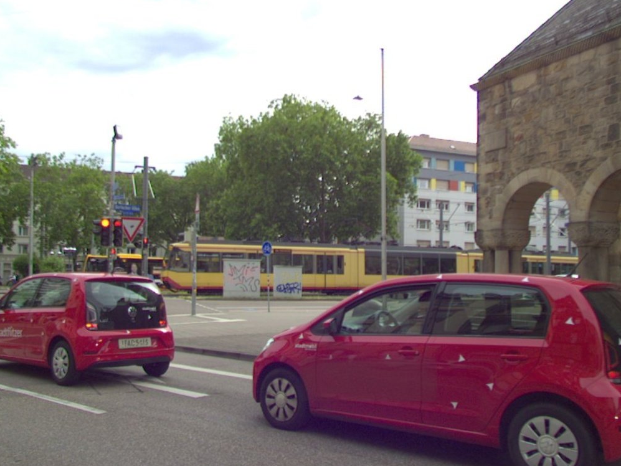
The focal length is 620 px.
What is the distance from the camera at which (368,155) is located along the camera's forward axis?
212 ft

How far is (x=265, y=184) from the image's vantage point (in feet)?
204

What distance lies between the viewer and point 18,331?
8444 millimetres

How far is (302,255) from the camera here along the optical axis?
42.9m

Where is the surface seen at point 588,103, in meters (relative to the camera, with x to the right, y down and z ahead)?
(6.48, -2.93, 15.03)

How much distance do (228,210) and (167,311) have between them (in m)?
56.3

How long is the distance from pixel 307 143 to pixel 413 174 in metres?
17.6

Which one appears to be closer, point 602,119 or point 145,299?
point 145,299

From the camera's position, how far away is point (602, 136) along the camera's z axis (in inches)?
577

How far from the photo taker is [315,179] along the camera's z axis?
66738 millimetres

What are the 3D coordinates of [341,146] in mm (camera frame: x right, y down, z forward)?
(3125, -8693, 65105)

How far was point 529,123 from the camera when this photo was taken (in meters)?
16.6

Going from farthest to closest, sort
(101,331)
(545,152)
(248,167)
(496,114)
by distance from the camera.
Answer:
(248,167), (496,114), (545,152), (101,331)

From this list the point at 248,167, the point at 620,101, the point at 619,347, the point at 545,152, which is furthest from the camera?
the point at 248,167

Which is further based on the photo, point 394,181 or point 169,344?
point 394,181

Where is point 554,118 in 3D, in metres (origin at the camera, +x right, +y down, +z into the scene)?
(6.03, -2.76, 15.91)

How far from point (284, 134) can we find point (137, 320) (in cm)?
5588

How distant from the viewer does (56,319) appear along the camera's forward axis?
782 centimetres

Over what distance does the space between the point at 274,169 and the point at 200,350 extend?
59533 millimetres

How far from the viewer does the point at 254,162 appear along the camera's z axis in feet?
204

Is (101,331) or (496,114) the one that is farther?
(496,114)

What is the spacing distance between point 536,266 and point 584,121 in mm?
11940

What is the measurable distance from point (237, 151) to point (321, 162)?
17852 mm
